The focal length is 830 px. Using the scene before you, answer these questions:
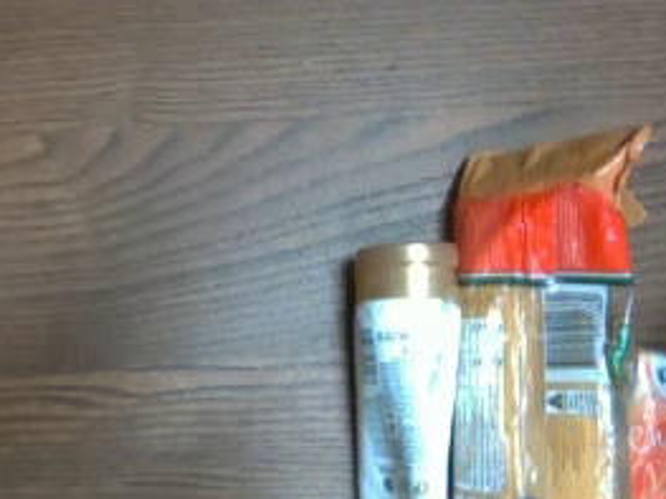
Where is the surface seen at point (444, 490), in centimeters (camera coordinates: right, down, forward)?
(4.8, 10.7, 37.0)

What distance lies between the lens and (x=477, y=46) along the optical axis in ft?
1.480

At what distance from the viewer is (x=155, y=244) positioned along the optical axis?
0.411m

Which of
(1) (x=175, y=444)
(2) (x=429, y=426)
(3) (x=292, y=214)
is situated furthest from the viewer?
(3) (x=292, y=214)

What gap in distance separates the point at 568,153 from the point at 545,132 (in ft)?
0.124

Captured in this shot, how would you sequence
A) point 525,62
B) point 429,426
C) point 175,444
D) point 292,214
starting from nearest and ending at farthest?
1. point 429,426
2. point 175,444
3. point 292,214
4. point 525,62

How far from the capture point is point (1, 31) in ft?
1.363

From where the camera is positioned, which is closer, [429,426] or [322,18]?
[429,426]

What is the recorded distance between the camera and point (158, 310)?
1.332ft

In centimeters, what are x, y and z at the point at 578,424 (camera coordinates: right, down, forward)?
(10.5, 7.7, 37.6)

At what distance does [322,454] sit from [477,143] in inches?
7.00

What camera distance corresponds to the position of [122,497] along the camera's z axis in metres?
0.390

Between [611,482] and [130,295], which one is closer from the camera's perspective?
[611,482]

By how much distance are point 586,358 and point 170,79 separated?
0.241m

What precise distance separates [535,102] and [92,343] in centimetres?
25.9

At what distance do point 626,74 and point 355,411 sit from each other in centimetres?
22.5

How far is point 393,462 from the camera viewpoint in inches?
14.87

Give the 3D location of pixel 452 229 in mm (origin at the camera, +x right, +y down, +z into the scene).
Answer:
(58, -10, 434)

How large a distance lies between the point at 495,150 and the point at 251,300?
0.147 meters

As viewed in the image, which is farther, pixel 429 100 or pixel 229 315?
pixel 429 100

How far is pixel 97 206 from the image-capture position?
0.409 m

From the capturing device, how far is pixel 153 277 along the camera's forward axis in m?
0.408

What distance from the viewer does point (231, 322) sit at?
1.347ft
